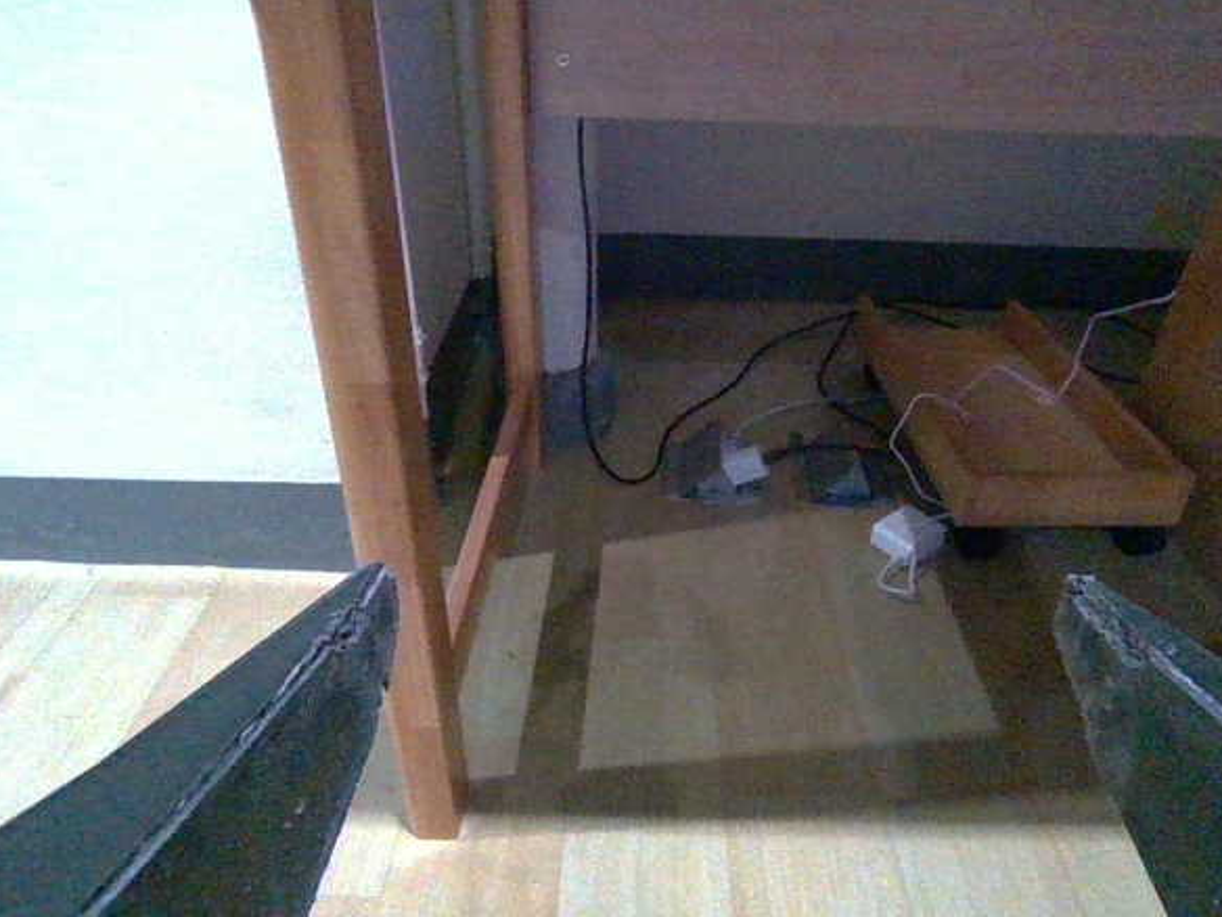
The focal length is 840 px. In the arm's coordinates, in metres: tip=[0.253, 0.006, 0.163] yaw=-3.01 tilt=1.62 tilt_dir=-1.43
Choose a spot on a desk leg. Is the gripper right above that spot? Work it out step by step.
Desk leg: at (360, 329)
Spot straight below the gripper: below the image
Offset right in the image ~ -0.149 m
Offset up in the image ~ 0.302 m
Image right, in the arm's axes = (cos(yaw), sin(yaw)) = (cos(-3.01), sin(-3.01)) = (-0.991, -0.131)
Image up, in the arm's axes = (-sin(yaw), cos(yaw)) = (0.131, -0.991)
Move = offset right * image right + offset up * image up = -0.149 * (-0.991, -0.131) + 0.302 * (0.131, -0.991) = (0.187, -0.280) m
New position = tip + move = (0.253, 0.006) + (0.187, -0.280) = (0.440, -0.274) m
Length of the move = sqrt(0.187**2 + (-0.280)**2) = 0.337 m
Lined up (within 0.02 m)? 0.337 >= 0.02, so no
